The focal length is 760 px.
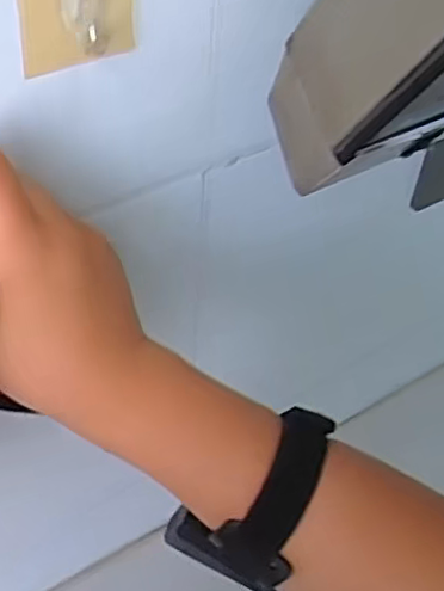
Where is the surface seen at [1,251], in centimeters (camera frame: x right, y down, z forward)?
(-9.1, -1.8, 31.1)

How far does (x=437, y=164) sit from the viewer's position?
23.02 inches

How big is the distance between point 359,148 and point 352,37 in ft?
0.14

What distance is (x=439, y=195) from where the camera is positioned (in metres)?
0.61

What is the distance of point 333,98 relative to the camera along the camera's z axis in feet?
1.03

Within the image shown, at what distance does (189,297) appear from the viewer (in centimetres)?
50.9

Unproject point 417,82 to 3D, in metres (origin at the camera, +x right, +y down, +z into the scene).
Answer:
(0.063, -0.068, 0.257)

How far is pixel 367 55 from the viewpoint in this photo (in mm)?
299

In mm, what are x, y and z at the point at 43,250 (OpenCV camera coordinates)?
(-75, -19, 315)

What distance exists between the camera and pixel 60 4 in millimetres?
323

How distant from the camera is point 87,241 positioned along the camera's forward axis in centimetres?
33.6

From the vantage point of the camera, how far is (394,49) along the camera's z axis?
0.29m

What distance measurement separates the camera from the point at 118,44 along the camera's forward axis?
0.35 meters
